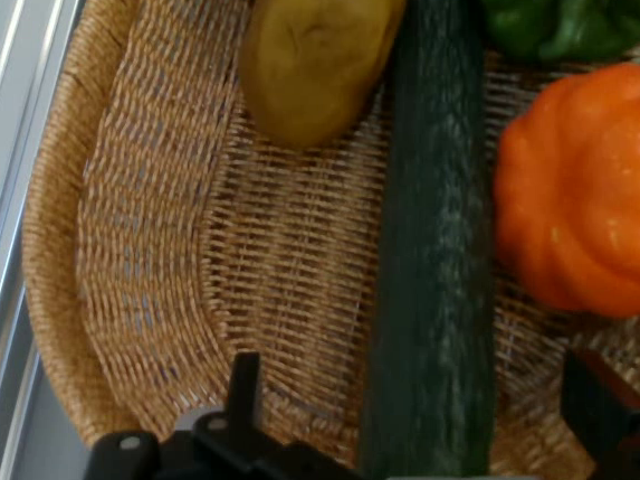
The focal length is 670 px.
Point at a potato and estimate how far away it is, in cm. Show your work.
Position in the image: (316, 57)
Opposite edges: (239, 67), (383, 67)
Size in pixels = 383 - 239 = 144 px
Actual size ≈ 5.9 cm
Depth = focal length × actual size / size in pixels = 670 × 5.9 / 144 = 27.5 cm
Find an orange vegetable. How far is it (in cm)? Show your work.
Position in the image: (567, 203)
Opposite edges: (566, 77), (566, 309)
Size in pixels = 309 - 77 = 232 px
Actual size ≈ 7.9 cm
Depth = focal length × actual size / size in pixels = 670 × 7.9 / 232 = 22.8 cm
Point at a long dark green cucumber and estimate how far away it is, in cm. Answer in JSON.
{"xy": [433, 265], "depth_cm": 22.2}
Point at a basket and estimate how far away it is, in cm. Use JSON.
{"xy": [149, 276], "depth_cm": 30.9}
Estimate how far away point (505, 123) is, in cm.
29.0
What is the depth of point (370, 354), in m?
0.224
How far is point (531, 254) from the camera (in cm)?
23.2
